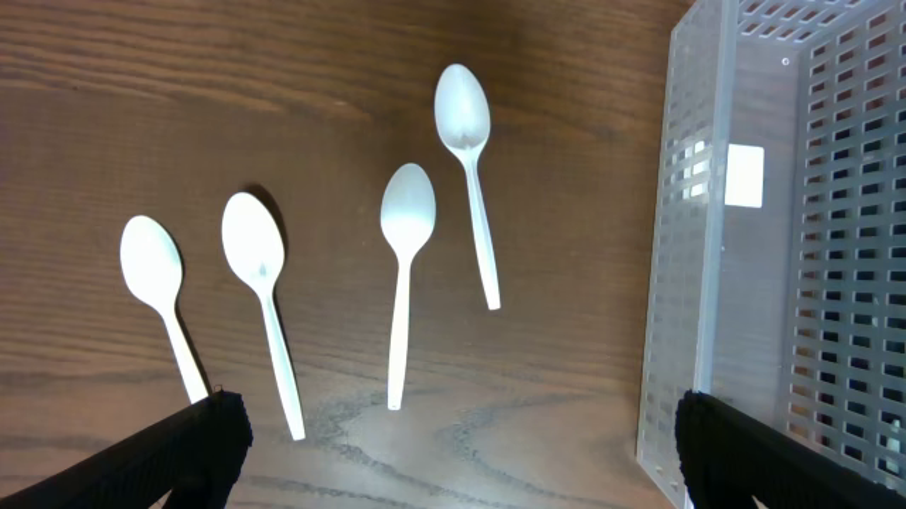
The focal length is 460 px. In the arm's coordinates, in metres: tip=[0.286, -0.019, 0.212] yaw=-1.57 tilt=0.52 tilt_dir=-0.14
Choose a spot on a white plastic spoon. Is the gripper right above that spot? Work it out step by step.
White plastic spoon: pixel (406, 207)
Spot straight below the gripper: (428, 324)
Offset right in the picture ≈ -0.016 m
Offset up in the picture ≈ 0.081 m
Picture right, in the arm's axes = (cos(yaw), sin(yaw)) = (cos(-1.57), sin(-1.57)) = (0.001, -1.000)
Picture up, in the arm's axes = (-sin(yaw), cos(yaw)) = (1.000, 0.001)
Move = offset right · picture right + offset up · picture up = -0.016 · (0.001, -1.000) + 0.081 · (1.000, 0.001) = (0.081, 0.016) m
Goal = tip + move = (0.286, -0.019) + (0.081, 0.016) = (0.367, -0.003) m
Distance to move = √(0.081² + 0.016²) = 0.083 m
Lined up (within 0.02 m)? 0.083 ≥ 0.02, so no
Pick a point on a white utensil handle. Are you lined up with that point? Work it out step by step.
White utensil handle: pixel (285, 373)
Spot straight below the gripper: (428, 324)
Offset right in the picture ≈ -0.097 m
Offset up in the picture ≈ -0.033 m
Picture right, in the arm's axes = (cos(yaw), sin(yaw)) = (cos(-1.57), sin(-1.57)) = (0.001, -1.000)
Picture up, in the arm's axes = (-sin(yaw), cos(yaw)) = (1.000, 0.001)
Move = offset right · picture right + offset up · picture up = -0.097 · (0.001, -1.000) + (-0.033) · (1.000, 0.001) = (-0.033, 0.097) m
Goal = tip + move = (0.286, -0.019) + (-0.033, 0.097) = (0.253, 0.078) m
Distance to move = √((-0.033)² + 0.097²) = 0.102 m
Lined up (within 0.02 m)? 0.102 ≥ 0.02, so no
